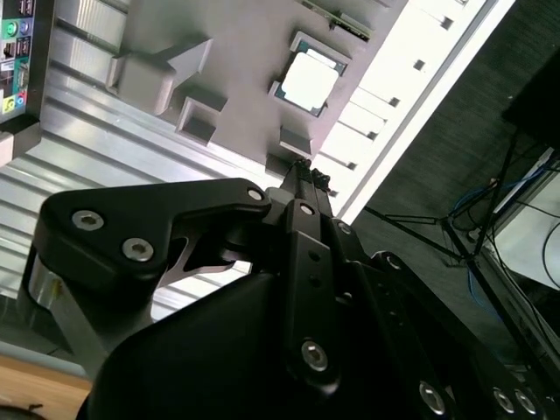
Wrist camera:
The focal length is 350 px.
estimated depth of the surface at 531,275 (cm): 136.9
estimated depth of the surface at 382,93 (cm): 34.4
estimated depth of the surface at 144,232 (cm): 7.8
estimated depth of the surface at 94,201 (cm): 7.9
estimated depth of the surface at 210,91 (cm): 34.2
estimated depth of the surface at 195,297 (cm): 50.0
